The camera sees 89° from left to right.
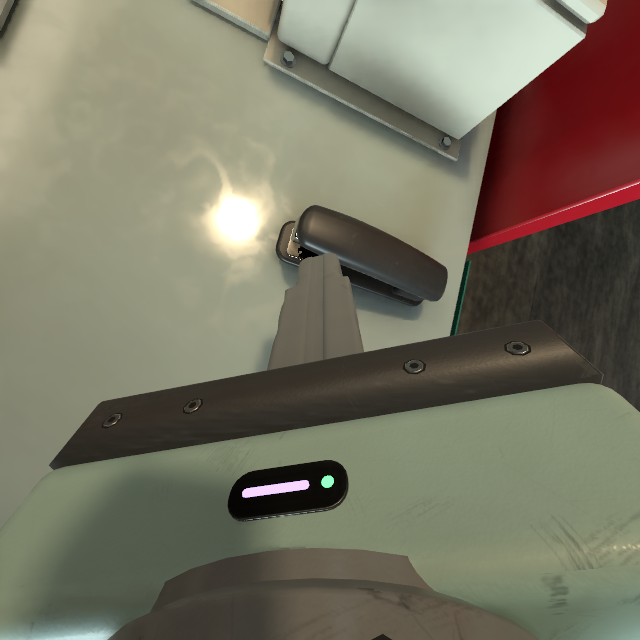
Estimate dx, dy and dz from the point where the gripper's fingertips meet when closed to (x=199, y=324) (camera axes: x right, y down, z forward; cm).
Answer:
(-9.7, 2.9, 7.3)

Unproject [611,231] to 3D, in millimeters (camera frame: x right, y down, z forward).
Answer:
(1616, -491, 1797)

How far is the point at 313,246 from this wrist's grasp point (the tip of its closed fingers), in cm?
5.4

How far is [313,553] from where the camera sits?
0.125ft

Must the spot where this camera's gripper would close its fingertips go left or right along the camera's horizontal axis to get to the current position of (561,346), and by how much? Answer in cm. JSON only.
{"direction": "right", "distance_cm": 4.6}

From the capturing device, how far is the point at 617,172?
236mm

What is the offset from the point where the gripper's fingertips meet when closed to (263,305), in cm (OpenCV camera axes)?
(-4.9, 1.3, 8.9)

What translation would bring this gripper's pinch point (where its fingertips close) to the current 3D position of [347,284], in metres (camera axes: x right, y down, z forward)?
(0.010, 0.010, -0.047)

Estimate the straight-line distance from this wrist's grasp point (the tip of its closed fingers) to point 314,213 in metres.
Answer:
0.067

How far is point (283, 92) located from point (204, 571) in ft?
1.115

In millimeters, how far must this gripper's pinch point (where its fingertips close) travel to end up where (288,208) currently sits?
126

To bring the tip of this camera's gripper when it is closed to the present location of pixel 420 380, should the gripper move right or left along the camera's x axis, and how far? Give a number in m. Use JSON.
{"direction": "right", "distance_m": 0.019}

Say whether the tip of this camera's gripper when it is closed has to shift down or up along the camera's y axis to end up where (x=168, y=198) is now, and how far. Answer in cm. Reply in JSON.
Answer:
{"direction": "up", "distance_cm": 7.0}

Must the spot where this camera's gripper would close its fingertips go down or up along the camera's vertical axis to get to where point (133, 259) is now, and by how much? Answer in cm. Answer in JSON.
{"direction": "up", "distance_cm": 2.0}

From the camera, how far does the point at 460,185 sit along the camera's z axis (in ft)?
1.122

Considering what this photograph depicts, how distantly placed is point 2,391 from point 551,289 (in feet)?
6.535

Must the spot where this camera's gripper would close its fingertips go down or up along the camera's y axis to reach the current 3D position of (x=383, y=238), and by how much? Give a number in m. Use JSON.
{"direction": "up", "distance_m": 0.036}

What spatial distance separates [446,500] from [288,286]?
0.809 feet

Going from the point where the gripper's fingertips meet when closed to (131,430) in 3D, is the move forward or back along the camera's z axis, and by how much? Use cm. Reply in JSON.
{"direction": "back", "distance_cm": 11.2}

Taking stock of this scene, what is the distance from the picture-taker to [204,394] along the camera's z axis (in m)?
0.077
